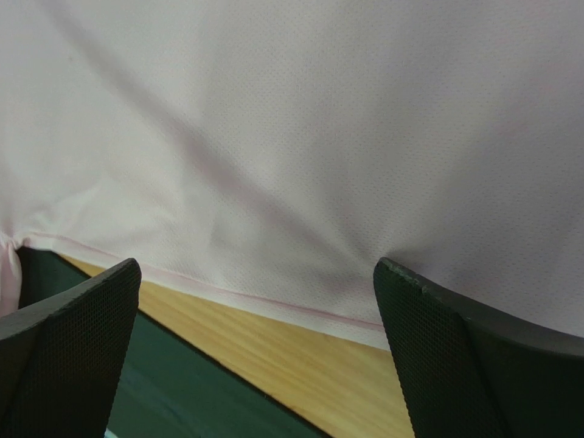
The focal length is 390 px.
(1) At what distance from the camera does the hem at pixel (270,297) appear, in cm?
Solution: 18.1
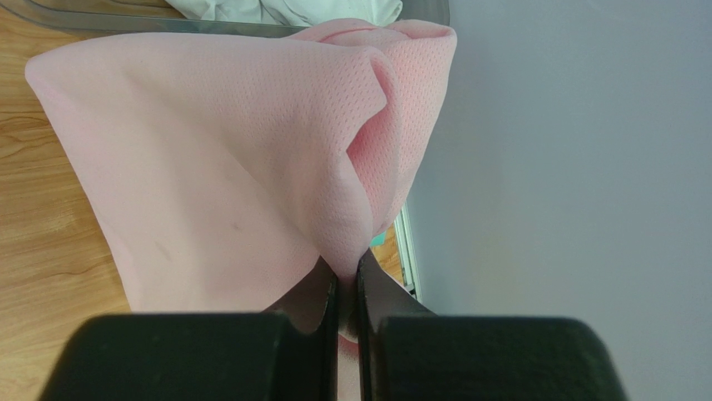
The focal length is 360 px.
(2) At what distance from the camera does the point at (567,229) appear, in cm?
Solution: 40.0
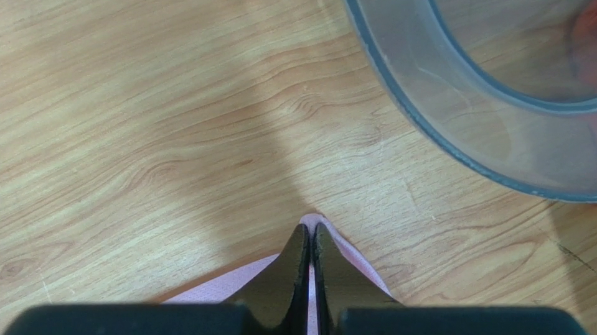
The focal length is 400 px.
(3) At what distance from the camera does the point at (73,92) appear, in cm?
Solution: 14.1
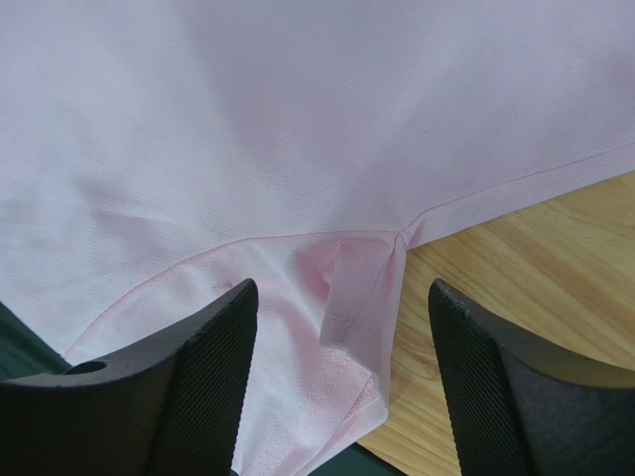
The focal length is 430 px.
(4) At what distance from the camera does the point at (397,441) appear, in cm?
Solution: 20.6
